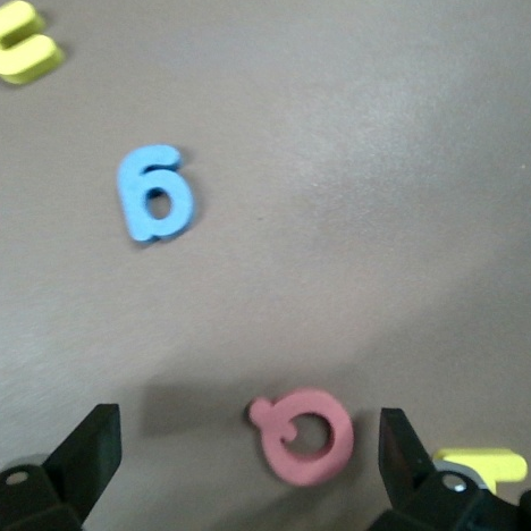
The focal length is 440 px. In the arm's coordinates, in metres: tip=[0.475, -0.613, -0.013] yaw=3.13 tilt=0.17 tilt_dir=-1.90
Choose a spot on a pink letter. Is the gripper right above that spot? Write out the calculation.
Pink letter: pixel (305, 435)
Spot straight below the gripper: (250, 429)
Offset right in the picture ≈ 0.020 m
Offset up in the picture ≈ -0.001 m
Picture right, in the arm's axes = (cos(yaw), sin(yaw)) = (cos(3.13), sin(3.13)) = (-1.000, 0.012)
Picture up, in the arm's axes = (-sin(yaw), cos(yaw)) = (-0.012, -1.000)
Move = offset right × picture right + offset up × picture up = 0.020 × (-1.000, 0.012) + (-0.001) × (-0.012, -1.000) = (-0.020, 0.001) m
Target = tip + move = (0.475, -0.613) + (-0.020, 0.001) = (0.455, -0.612) m
Length of the move = √((-0.020)² + 0.001²) = 0.02002 m
Lined up (within 0.02 m)? 0.02002 ≥ 0.02, so no
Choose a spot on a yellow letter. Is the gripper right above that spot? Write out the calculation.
Yellow letter: pixel (485, 466)
Spot straight below the gripper: (250, 429)
Offset right in the picture ≈ 0.082 m
Offset up in the picture ≈ -0.011 m
Picture right, in the arm's axes = (cos(yaw), sin(yaw)) = (cos(3.13), sin(3.13)) = (-1.000, 0.012)
Picture up, in the arm's axes = (-sin(yaw), cos(yaw)) = (-0.012, -1.000)
Move = offset right × picture right + offset up × picture up = 0.082 × (-1.000, 0.012) + (-0.011) × (-0.012, -1.000) = (-0.082, 0.012) m
Target = tip + move = (0.475, -0.613) + (-0.082, 0.012) = (0.393, -0.601) m
Length of the move = √((-0.082)² + 0.012²) = 0.083 m
Lined up (within 0.02 m)? 0.083 ≥ 0.02, so no
